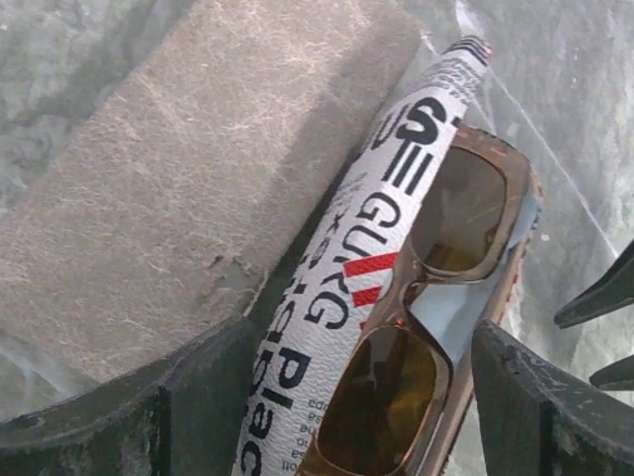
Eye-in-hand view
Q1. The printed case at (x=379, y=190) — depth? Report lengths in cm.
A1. Roughly 14.7 centimeters

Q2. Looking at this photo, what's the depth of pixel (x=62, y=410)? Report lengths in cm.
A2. Roughly 8.7 centimeters

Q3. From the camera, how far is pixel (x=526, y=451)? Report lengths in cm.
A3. Roughly 8.7 centimeters

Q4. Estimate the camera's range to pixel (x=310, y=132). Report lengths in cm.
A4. Roughly 17.9 centimeters

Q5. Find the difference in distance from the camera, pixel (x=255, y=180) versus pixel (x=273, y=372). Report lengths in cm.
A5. Roughly 4.1 centimeters

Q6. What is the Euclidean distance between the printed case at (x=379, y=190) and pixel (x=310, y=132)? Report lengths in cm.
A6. Roughly 4.3 centimeters

